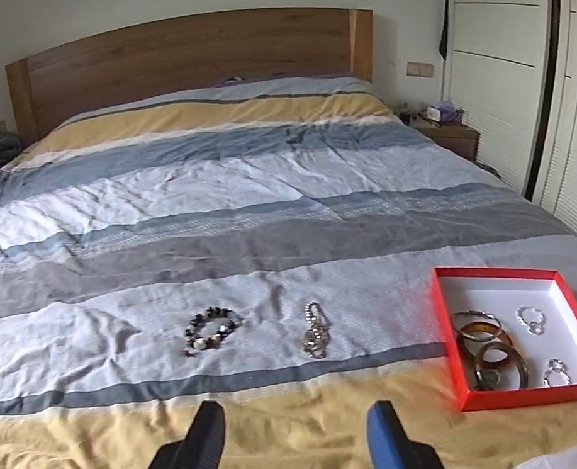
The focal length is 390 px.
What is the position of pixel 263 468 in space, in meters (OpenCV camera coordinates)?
(-0.024, 0.205, 0.296)

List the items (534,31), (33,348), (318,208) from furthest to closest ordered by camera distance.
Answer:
(534,31)
(318,208)
(33,348)

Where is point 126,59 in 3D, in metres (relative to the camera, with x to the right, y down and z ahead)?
(-0.776, -0.890, 1.647)

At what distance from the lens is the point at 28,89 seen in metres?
1.567

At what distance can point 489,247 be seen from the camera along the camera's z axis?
1.984ft

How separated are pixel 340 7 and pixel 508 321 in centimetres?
187.6

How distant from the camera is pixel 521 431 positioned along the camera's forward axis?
30.4 centimetres

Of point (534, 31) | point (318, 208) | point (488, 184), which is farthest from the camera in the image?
point (534, 31)

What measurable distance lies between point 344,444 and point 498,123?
6.053ft

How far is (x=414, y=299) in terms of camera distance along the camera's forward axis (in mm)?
495

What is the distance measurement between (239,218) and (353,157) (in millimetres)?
460

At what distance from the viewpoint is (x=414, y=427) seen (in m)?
0.326

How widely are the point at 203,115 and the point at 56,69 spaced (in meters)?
0.918

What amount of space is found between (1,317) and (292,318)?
47.3 centimetres

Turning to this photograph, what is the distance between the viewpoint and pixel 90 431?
324 mm

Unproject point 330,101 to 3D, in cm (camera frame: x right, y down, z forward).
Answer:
(17.2, -56.8, 156.8)

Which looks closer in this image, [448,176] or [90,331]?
[90,331]

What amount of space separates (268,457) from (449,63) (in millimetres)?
2285

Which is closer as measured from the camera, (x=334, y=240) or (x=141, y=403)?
(x=141, y=403)

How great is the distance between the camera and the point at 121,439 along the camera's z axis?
31.8 centimetres

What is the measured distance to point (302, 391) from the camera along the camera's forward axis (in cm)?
37.7

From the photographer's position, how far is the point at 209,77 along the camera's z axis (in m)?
1.777

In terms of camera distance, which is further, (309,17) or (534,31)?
(309,17)
